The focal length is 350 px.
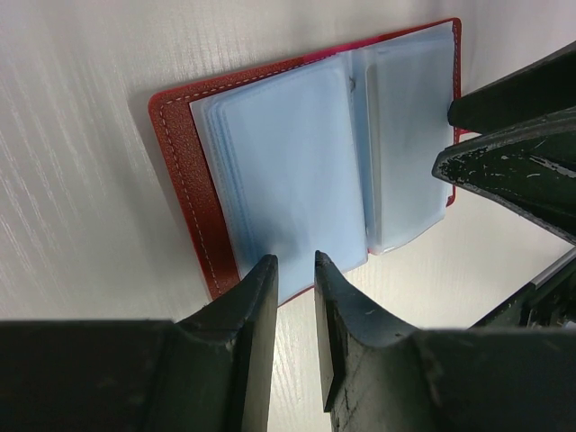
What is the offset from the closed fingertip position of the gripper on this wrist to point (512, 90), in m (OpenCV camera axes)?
(0.101, -0.077, 0.011)

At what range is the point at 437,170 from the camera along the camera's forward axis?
152mm

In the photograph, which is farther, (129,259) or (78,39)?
(129,259)

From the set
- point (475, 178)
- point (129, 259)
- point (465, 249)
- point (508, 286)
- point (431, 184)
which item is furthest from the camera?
point (508, 286)

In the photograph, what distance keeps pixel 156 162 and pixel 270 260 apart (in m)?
0.05

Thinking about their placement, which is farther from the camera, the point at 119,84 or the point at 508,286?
the point at 508,286

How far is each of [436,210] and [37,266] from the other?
0.618 ft

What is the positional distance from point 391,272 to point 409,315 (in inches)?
1.92

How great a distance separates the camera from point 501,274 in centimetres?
30.9

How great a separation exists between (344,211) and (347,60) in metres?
0.06

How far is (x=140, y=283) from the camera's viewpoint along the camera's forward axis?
0.13m

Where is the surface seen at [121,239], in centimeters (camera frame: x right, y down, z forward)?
(-5.8, 0.8, 11.8)

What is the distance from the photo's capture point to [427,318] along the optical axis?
257mm

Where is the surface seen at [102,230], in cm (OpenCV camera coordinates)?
(-6.2, 0.5, 11.3)

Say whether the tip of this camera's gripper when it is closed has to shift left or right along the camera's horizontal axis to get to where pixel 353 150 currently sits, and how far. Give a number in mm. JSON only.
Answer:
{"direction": "right", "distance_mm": 25}

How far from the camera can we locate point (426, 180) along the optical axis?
18.7 centimetres

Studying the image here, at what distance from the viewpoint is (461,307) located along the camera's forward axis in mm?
283

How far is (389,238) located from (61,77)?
15.2 cm

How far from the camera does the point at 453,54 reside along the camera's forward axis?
172 mm

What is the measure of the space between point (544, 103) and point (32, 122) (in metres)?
0.20

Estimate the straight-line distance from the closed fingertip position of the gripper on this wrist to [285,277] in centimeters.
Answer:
1.0

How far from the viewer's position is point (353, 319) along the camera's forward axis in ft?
0.26

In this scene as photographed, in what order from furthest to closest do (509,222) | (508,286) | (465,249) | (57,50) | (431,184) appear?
(508,286)
(509,222)
(465,249)
(431,184)
(57,50)

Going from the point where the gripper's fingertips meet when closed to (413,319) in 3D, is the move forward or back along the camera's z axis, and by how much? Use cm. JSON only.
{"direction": "forward", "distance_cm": 9.8}

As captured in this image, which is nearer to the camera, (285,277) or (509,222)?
(285,277)

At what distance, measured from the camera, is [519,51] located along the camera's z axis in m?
0.21

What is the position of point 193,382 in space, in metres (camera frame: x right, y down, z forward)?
(-0.012, 0.020, 0.042)
